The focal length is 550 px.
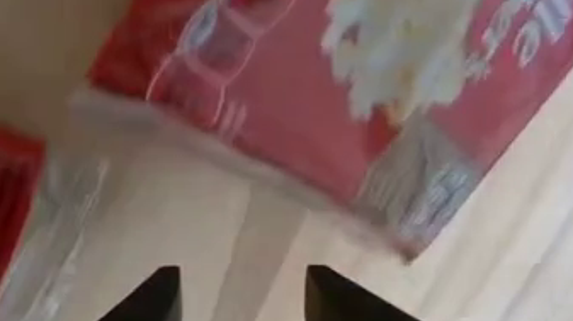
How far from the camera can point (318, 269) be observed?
106 mm

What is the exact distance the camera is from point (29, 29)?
0.105 metres

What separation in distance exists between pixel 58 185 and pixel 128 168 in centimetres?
1.6

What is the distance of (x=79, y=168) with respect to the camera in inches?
4.67

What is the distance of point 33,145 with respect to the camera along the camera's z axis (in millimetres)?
106

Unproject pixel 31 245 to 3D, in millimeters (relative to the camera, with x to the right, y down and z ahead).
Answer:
(-59, 20, 119)

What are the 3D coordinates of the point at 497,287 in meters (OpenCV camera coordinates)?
(0.077, 0.048, 0.216)

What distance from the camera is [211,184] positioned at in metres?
0.138

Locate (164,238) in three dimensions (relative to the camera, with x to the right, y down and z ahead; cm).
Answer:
(-3.1, 2.0, 13.8)

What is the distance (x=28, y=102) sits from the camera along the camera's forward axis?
108 mm

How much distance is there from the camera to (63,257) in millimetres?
125

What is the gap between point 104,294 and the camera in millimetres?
135

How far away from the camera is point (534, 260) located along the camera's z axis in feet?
0.726
